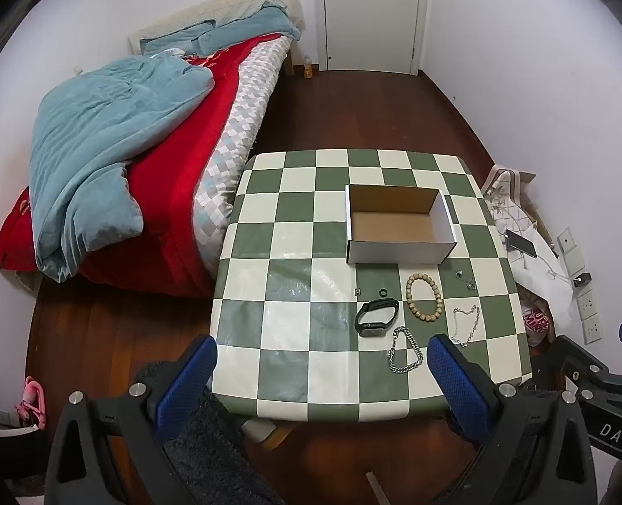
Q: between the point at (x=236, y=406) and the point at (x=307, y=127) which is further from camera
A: The point at (x=307, y=127)
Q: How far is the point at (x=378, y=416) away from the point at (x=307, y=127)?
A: 1.49 metres
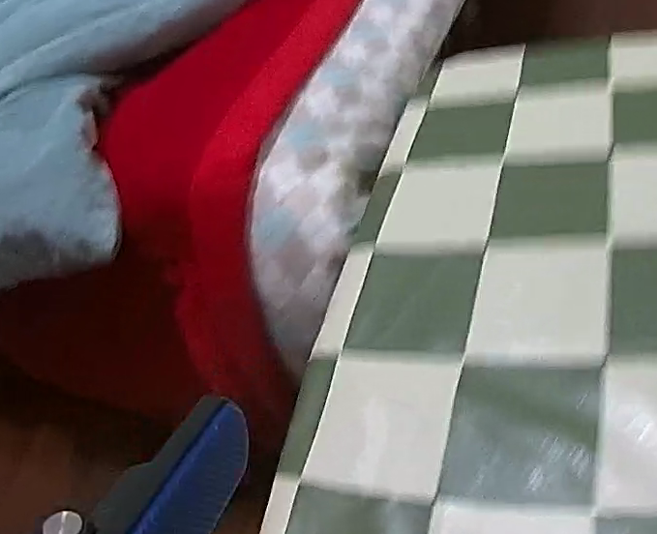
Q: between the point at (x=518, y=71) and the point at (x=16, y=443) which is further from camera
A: The point at (x=16, y=443)
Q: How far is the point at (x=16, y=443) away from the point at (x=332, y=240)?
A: 1.10 metres
